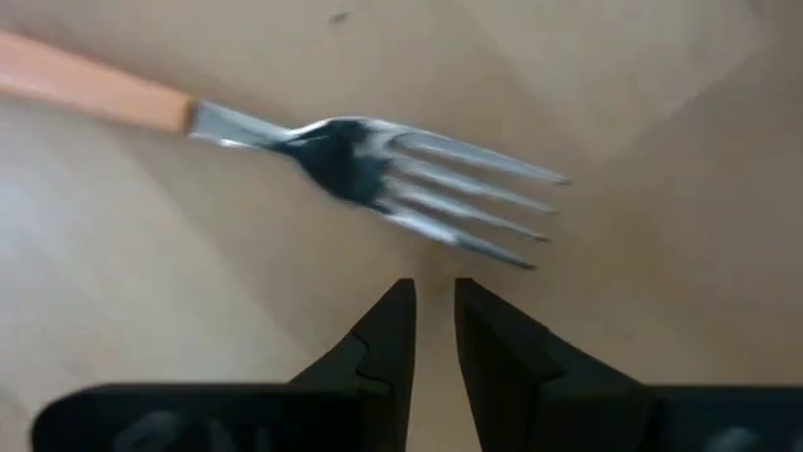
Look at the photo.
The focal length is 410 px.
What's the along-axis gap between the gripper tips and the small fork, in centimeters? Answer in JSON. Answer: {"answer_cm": 1.5}
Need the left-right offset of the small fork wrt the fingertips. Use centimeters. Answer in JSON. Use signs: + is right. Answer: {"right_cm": -2.4}
